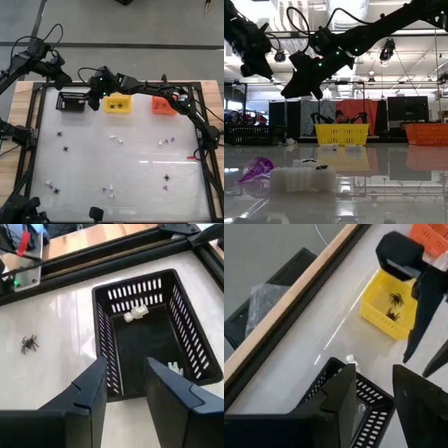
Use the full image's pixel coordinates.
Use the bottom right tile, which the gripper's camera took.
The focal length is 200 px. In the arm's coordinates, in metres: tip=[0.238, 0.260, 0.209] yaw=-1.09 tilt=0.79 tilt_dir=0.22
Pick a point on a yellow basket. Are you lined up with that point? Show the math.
Yellow basket: pixel (387, 308)
Spot straight below the gripper: (328, 405)
Error right in the picture ≈ 0.104 m
Error up in the picture ≈ 0.179 m
Picture right, in the arm's axes = (cos(yaw), sin(yaw)) = (cos(-1.09), sin(-1.09)) = (0.462, -0.887)
Picture up, in the arm's axes = (-sin(yaw), cos(yaw)) = (0.887, 0.462)
Move = error right · picture right + error up · picture up = 0.104 · (0.462, -0.887) + 0.179 · (0.887, 0.462) = (0.207, -0.010) m
Target = tip + move = (0.238, 0.260) + (0.207, -0.010) = (0.445, 0.250) m
Length of the move = √(0.207² + (-0.010)²) = 0.207 m
Lined up (within 0.02 m)? 0.207 ≥ 0.02, so no
